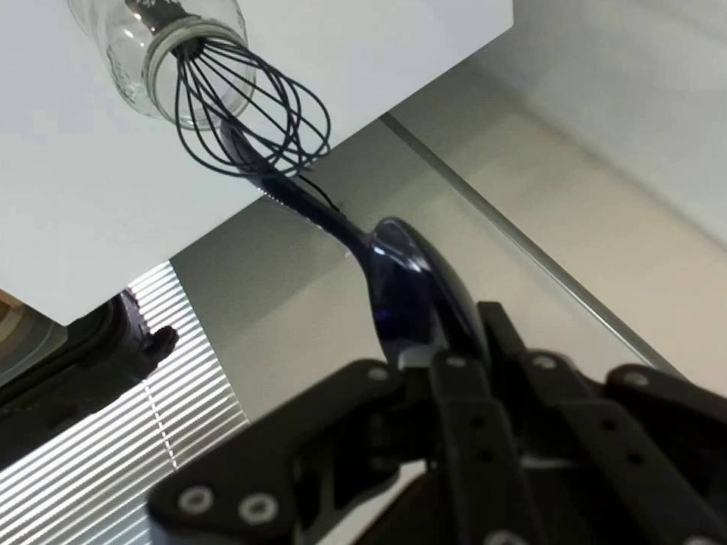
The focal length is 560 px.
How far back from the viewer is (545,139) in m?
1.074

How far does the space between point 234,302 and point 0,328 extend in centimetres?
48.9

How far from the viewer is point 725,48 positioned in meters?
0.717

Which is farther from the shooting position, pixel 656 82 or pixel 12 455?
pixel 12 455

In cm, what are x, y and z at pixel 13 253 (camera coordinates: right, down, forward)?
(-32.1, -1.7, 51.6)

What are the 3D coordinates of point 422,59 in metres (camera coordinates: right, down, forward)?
(0.065, -0.236, 0.616)

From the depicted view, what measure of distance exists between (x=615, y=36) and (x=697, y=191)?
27.2 centimetres

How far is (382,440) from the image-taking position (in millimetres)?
121

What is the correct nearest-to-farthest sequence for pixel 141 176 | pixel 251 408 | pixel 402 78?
pixel 141 176
pixel 402 78
pixel 251 408

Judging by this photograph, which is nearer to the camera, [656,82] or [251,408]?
[656,82]

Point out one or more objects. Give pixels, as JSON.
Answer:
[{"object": "glass jar", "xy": [129, 63]}, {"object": "ladle bowl", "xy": [404, 295]}, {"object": "whisk", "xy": [189, 49]}]

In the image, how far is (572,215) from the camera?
0.970 m

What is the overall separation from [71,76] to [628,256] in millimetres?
817

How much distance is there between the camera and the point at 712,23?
719 millimetres

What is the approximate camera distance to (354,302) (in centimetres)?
101.1

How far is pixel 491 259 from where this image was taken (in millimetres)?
974

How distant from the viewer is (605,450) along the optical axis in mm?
90

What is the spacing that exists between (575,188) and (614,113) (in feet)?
0.461
